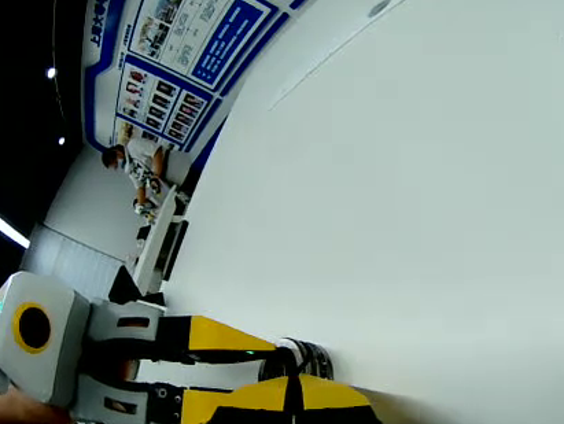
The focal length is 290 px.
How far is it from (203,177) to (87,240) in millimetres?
3853

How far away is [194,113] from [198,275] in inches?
113.01

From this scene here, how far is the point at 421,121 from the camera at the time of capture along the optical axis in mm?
152

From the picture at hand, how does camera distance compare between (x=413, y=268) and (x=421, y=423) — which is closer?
(x=421, y=423)

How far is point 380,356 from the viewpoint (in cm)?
10.9

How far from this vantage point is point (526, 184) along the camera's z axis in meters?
0.083

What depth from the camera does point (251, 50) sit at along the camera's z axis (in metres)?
2.129

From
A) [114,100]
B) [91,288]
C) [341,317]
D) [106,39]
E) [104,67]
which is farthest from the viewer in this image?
[91,288]

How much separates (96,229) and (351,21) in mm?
4367

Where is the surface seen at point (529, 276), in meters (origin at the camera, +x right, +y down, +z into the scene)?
(0.083, 0.019, 0.070)

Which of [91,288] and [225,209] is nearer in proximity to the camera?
[225,209]

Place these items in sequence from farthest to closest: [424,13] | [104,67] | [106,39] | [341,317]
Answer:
1. [104,67]
2. [106,39]
3. [424,13]
4. [341,317]

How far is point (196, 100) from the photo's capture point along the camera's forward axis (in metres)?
2.739

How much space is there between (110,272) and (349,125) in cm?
432.1

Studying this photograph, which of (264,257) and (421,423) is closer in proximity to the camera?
(421,423)

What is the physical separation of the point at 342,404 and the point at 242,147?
1.621ft

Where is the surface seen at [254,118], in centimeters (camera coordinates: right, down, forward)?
(-5.4, -18.2, 54.4)

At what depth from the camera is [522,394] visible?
0.173ft

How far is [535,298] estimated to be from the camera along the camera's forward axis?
6.5 centimetres

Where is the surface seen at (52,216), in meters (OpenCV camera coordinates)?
(-3.412, -0.041, 3.355)

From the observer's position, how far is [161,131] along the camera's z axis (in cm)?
324.1

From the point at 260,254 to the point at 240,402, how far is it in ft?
0.610

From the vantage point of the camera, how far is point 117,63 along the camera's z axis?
2365 millimetres
